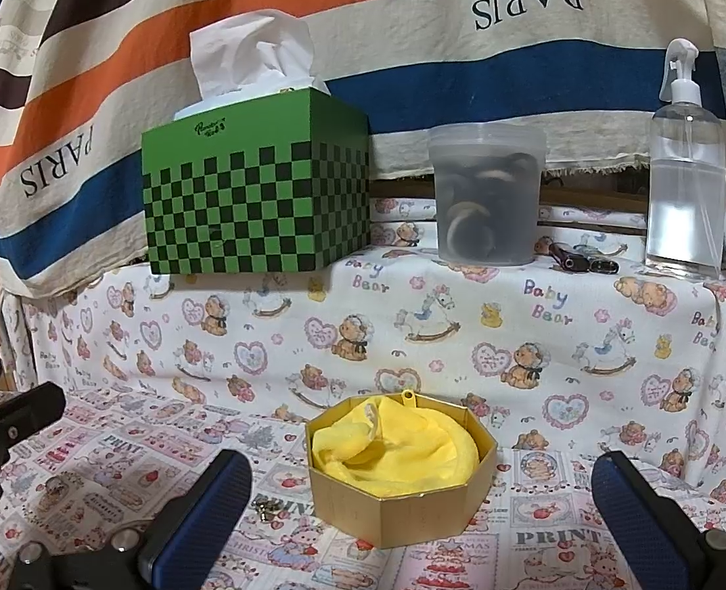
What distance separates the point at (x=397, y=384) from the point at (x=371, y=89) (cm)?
27.2 cm
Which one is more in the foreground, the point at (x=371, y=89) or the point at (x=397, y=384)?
The point at (x=397, y=384)
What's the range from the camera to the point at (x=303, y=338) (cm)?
32.0 cm
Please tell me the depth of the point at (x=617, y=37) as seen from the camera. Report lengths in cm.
24.9 cm
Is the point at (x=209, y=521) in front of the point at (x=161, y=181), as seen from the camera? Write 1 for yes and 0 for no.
1
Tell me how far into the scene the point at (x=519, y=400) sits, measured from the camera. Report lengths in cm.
27.7 cm
